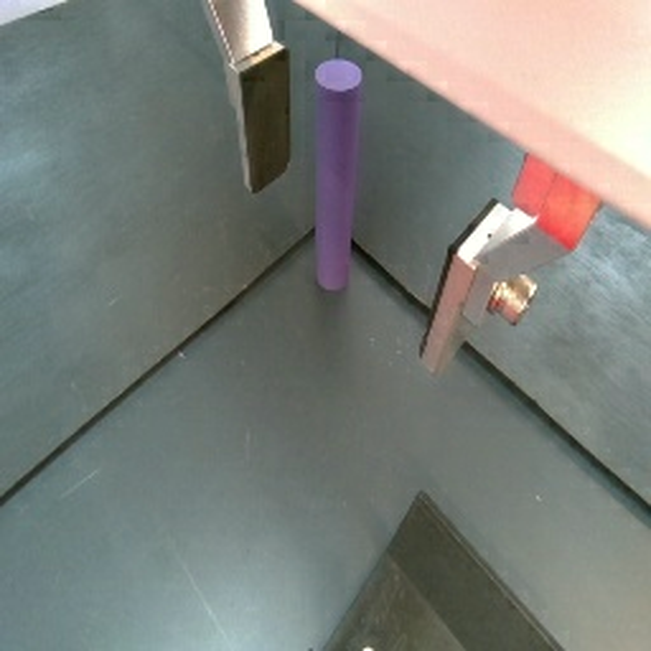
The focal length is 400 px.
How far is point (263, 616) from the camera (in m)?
0.252
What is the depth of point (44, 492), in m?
0.288
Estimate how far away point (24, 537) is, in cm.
27.3
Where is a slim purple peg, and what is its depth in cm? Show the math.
Position in the image: (336, 174)
Edges: (316, 175), (354, 175)
Apparent span = 354 - 316 = 38 px
Physical span: about 2.9 cm
Depth = focal length * physical span / apparent span = 400 * 2.9 / 38 = 30.5 cm
